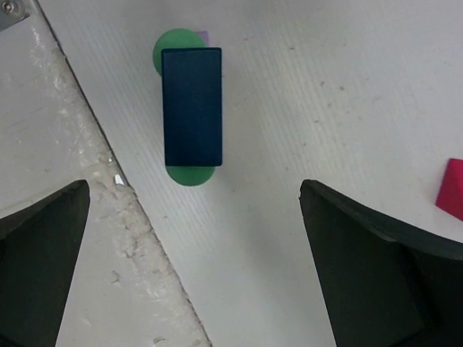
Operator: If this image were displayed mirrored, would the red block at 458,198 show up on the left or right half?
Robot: left
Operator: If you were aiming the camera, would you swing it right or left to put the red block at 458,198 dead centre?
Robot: right
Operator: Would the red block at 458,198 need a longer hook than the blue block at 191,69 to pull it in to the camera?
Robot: yes
